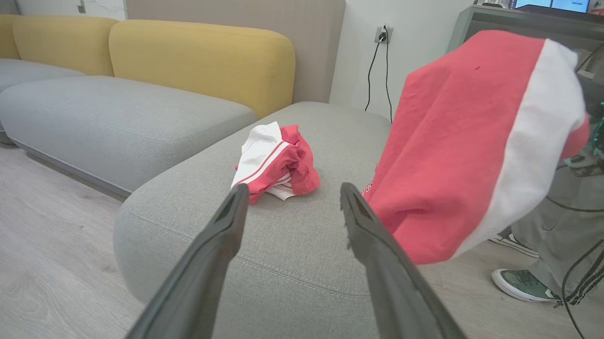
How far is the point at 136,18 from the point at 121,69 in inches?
17.89

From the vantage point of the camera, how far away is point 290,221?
16.14 inches

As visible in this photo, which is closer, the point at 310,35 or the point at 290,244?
the point at 290,244

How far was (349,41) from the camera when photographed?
137.5 centimetres

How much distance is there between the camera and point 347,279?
342 millimetres

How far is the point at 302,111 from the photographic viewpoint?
106.1 cm

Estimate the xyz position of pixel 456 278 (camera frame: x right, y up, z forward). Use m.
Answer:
(0.531, -0.401, 0.759)

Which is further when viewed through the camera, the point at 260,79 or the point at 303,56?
the point at 303,56

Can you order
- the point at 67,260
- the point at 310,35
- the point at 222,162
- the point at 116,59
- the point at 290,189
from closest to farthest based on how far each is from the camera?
1. the point at 290,189
2. the point at 222,162
3. the point at 67,260
4. the point at 310,35
5. the point at 116,59

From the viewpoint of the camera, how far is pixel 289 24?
4.003ft

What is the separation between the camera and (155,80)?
1.31 m

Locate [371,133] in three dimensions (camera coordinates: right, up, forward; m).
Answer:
(0.277, 0.109, 0.900)

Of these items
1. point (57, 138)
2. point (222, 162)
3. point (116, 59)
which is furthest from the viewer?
point (116, 59)

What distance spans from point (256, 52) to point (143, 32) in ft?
2.40

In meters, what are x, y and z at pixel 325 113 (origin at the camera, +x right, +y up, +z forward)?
(0.121, 0.227, 1.089)

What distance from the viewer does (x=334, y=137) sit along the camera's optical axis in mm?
794

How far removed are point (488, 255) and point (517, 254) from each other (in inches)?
5.64

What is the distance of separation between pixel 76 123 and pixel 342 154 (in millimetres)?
940

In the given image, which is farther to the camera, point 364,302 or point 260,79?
point 260,79

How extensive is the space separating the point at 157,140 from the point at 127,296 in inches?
17.33

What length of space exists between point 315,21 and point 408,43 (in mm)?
540

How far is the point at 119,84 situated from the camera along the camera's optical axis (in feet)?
3.62

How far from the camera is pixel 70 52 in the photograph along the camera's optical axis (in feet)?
4.75
